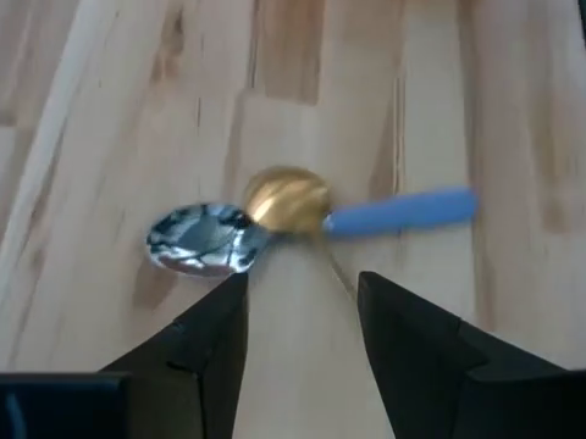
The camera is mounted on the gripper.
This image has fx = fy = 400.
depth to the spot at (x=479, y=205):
21.1 centimetres
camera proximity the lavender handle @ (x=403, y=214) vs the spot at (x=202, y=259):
The spot at (x=202, y=259)
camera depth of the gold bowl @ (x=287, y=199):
17.6 centimetres
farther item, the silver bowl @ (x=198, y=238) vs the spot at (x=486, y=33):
The spot at (x=486, y=33)
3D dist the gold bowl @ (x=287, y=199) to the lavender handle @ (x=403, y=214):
5.7 centimetres
